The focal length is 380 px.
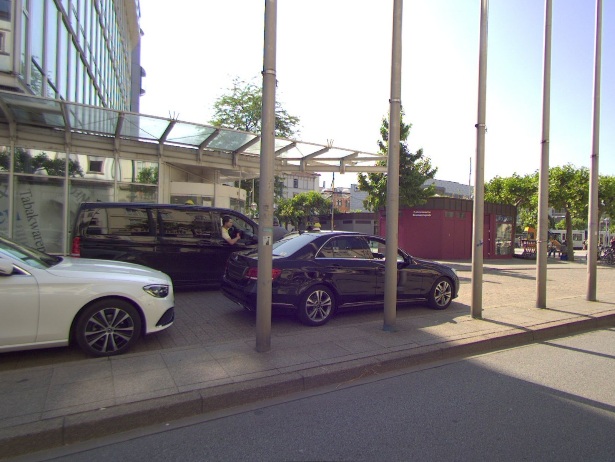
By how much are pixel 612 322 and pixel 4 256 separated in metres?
9.20

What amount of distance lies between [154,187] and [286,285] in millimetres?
9135

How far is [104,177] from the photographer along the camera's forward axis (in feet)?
40.0

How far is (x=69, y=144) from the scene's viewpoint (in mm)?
11772

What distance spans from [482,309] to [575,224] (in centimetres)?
7942

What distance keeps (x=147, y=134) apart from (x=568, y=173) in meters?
24.1

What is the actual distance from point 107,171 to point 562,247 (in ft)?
93.0

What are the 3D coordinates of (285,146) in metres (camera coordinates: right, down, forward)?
(-0.77, -2.87, 13.50)

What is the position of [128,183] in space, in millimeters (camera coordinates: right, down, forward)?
(-6569, -1684, 14152)

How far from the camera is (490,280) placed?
36.3 ft

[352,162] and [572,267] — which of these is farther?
[572,267]

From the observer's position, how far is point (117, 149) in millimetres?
12396

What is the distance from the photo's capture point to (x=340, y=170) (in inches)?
597

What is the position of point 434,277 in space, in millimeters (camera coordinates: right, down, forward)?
(2460, 859, 7278)

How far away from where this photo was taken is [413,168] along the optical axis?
1697cm

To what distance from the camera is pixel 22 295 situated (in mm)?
3985

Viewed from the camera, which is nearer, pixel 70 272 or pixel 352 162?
pixel 70 272

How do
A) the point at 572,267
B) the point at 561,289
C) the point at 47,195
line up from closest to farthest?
the point at 561,289 → the point at 47,195 → the point at 572,267

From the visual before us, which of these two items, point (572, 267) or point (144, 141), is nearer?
point (144, 141)

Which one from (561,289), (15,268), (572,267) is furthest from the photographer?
(572,267)

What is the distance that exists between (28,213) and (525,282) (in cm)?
1494

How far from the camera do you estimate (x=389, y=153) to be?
5450mm

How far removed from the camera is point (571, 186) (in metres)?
22.4
